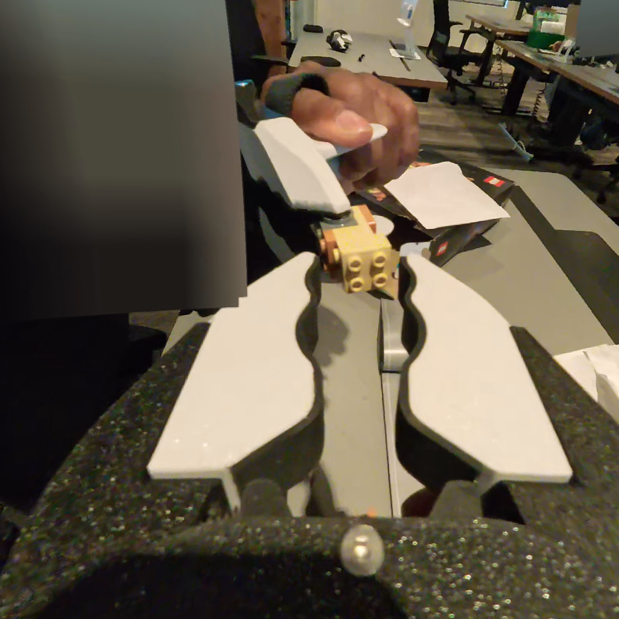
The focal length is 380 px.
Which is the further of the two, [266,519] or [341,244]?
[341,244]

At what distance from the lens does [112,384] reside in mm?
397

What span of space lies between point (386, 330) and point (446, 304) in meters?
0.34

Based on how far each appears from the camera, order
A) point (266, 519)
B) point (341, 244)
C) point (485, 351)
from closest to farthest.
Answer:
1. point (266, 519)
2. point (485, 351)
3. point (341, 244)

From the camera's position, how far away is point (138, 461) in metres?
0.07

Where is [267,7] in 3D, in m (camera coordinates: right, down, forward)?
(-0.264, -2.032, 2.517)

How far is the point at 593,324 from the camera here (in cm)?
48.5

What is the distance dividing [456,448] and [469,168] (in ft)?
2.38

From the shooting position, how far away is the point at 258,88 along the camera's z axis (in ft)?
6.78

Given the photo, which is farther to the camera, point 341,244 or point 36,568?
point 341,244

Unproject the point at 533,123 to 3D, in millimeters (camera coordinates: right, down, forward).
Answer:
(2156, -1785, 3315)

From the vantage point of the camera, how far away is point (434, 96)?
4262mm

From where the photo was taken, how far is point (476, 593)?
46mm

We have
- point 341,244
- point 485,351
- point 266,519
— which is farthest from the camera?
point 341,244

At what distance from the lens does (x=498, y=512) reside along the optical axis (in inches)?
2.43

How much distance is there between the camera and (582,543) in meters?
0.05

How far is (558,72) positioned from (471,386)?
3.42 metres

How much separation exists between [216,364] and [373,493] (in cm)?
30.6

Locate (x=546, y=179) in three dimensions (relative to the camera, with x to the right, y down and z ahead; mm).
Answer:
(568, -312, 829)

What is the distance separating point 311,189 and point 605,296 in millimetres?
601

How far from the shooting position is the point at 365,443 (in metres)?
0.38
